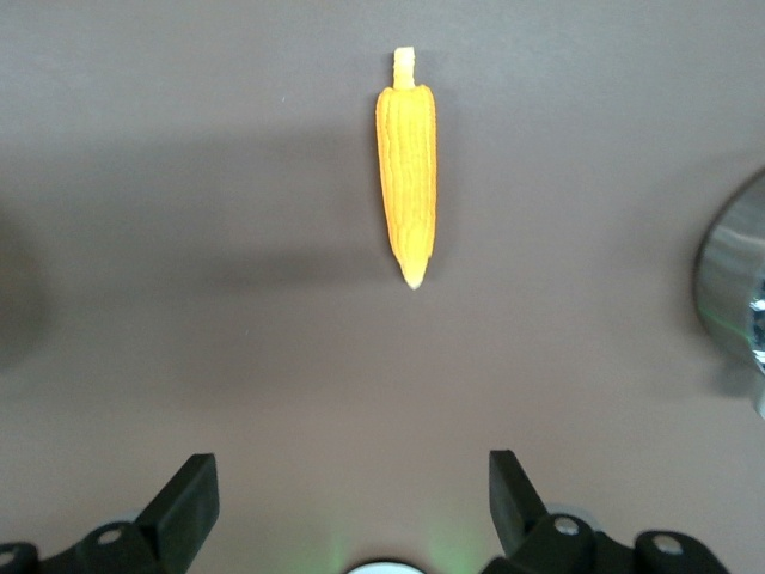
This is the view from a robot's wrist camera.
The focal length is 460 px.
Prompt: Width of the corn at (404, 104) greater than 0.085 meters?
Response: No.

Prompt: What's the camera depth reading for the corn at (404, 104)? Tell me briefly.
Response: Somewhere near 0.369 meters.

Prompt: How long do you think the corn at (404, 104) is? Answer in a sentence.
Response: I'd put the corn at (404, 104) at 0.198 meters.

